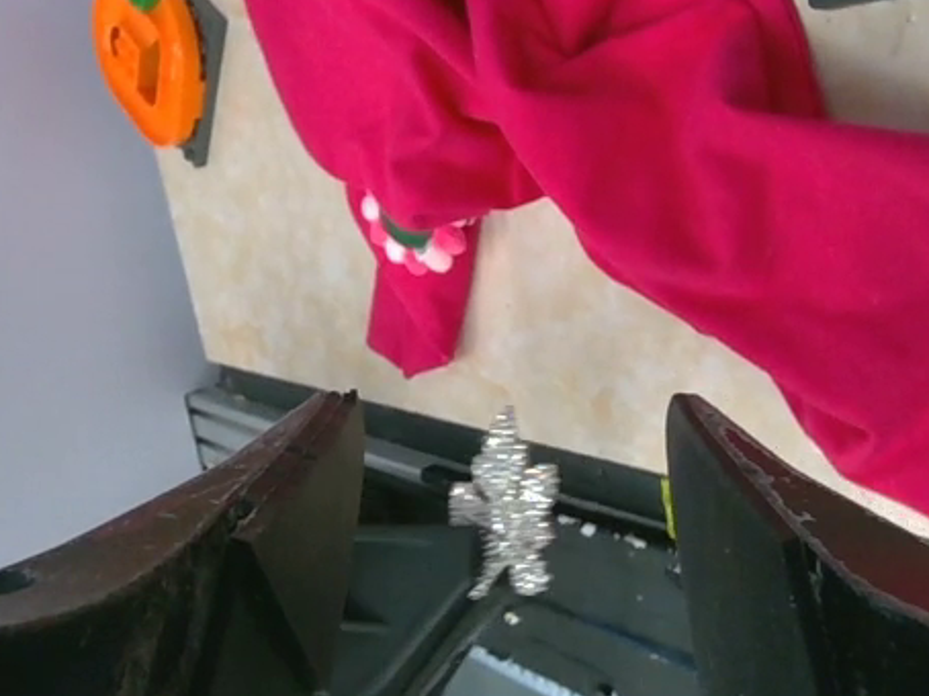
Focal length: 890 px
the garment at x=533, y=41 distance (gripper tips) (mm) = 231
